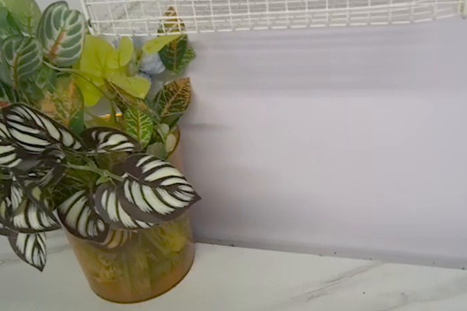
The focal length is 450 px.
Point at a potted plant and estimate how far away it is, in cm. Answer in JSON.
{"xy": [50, 149], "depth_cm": 37.8}
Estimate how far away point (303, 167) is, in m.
0.56
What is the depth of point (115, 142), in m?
0.38
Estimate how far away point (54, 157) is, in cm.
39.4
